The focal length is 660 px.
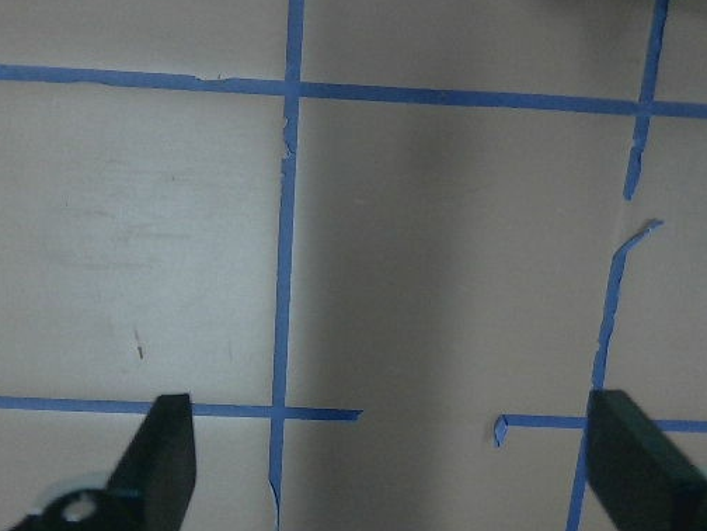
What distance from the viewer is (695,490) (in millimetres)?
109

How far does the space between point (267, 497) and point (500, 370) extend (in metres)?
0.206

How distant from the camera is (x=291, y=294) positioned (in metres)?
0.469

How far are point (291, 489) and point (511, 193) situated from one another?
28.0cm

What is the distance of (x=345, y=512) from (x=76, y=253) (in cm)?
28.3

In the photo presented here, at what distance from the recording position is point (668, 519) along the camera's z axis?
0.360 ft

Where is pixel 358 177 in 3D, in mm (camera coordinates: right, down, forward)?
(3, -60, 449)

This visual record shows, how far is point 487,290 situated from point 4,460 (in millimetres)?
385

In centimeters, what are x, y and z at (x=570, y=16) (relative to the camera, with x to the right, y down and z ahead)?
(14.1, -16.2, 42.6)

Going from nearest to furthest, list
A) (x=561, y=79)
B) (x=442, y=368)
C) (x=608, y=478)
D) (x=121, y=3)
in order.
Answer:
(x=608, y=478) → (x=121, y=3) → (x=561, y=79) → (x=442, y=368)

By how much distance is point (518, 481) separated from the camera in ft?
1.706

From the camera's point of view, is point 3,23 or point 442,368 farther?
point 442,368

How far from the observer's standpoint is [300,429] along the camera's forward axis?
500 millimetres

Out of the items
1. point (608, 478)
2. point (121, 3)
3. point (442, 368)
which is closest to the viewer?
point (608, 478)

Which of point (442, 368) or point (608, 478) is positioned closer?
point (608, 478)

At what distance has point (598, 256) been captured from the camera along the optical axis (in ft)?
1.548

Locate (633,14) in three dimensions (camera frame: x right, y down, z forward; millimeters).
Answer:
(183, -164, 427)

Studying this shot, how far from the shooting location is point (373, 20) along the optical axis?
42.2cm

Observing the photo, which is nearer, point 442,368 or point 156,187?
point 156,187

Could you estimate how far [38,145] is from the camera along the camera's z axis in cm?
43.0

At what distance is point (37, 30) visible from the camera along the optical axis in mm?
412

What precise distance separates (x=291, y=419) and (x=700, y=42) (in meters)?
0.387

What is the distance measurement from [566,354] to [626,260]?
3.20 inches
